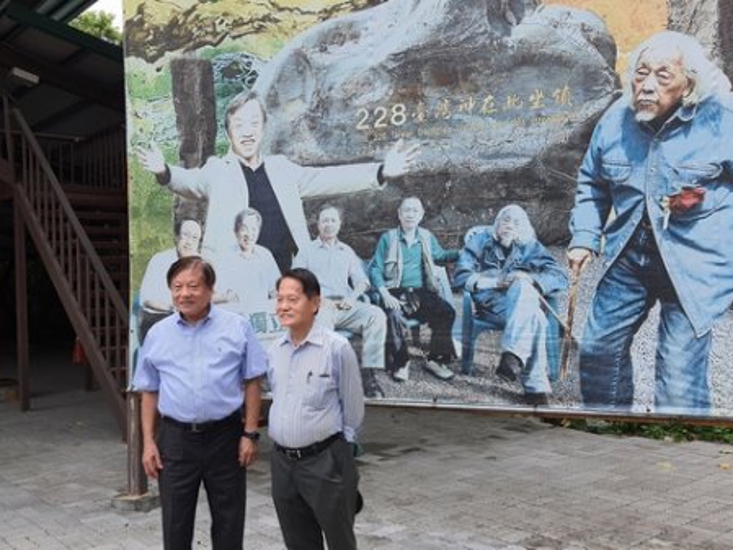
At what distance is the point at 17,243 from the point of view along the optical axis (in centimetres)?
955

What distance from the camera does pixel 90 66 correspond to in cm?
995

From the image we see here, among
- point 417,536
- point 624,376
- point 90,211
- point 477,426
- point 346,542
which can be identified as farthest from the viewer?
point 90,211

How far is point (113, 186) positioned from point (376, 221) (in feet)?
22.9

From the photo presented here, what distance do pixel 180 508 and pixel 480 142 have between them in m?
2.33

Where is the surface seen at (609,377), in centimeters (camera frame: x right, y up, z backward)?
(116, -49, -377)

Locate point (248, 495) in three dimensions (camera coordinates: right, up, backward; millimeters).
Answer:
(-791, -1484, -5338)

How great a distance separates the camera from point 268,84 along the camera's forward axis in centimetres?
482

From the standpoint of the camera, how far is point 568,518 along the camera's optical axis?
4.78 m

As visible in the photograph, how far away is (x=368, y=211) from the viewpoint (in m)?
4.54

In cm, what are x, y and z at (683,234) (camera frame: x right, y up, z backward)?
(145, 19, -361)

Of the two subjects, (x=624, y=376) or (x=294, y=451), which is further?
(x=624, y=376)

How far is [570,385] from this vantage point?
387cm

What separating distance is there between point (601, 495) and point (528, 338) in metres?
1.87

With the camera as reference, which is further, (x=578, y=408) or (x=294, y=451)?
(x=578, y=408)

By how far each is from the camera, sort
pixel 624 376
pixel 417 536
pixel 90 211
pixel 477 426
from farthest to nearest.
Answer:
pixel 90 211 → pixel 477 426 → pixel 417 536 → pixel 624 376

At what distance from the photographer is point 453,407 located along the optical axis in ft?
13.9

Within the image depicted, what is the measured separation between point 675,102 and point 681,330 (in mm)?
1045

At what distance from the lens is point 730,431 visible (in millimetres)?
6946

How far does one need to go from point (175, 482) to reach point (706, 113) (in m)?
2.83

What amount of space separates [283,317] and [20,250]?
7.52m

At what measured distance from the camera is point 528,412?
3971mm

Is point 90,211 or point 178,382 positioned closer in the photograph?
point 178,382
